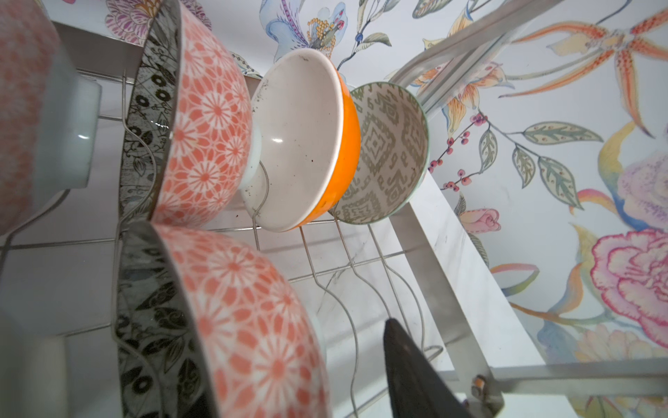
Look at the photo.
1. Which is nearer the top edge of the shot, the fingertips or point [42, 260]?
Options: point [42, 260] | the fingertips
point [42, 260]
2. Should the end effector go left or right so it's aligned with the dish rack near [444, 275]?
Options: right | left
right
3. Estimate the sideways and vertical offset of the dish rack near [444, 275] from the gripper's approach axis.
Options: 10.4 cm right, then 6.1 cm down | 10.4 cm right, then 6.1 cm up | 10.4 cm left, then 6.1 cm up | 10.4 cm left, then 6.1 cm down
10.4 cm right, then 6.1 cm down
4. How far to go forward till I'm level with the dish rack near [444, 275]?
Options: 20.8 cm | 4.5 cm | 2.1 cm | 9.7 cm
9.7 cm
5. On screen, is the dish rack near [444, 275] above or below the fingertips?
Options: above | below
above
